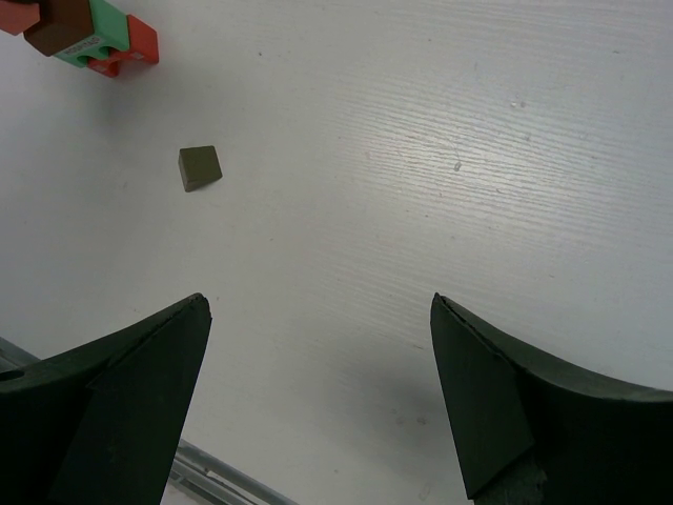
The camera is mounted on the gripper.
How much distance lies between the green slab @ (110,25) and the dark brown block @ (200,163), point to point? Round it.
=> About 0.13 metres apart.
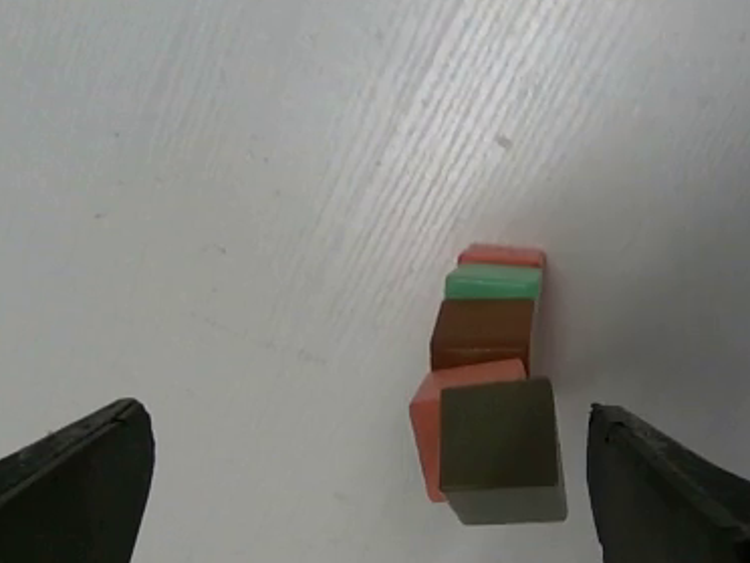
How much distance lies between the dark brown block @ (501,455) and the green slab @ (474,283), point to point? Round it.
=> About 0.07 metres apart.
